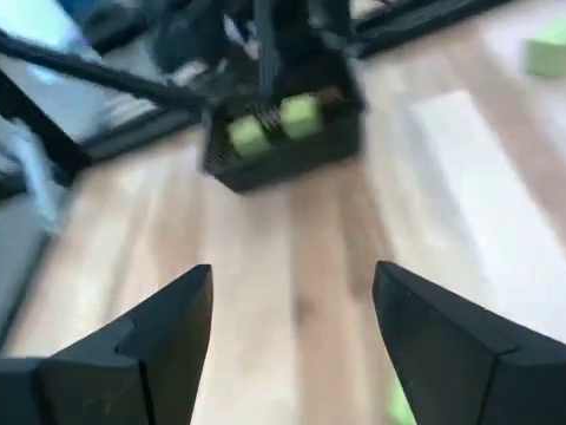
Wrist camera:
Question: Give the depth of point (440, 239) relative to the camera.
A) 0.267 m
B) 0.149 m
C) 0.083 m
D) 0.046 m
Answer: A)

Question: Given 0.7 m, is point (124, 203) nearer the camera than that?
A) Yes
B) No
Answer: A)

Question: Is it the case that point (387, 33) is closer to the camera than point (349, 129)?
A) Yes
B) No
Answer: B)

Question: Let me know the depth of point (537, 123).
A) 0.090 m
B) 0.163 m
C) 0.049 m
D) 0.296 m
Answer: D)

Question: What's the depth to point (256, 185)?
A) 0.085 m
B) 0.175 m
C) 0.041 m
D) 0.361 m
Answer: D)

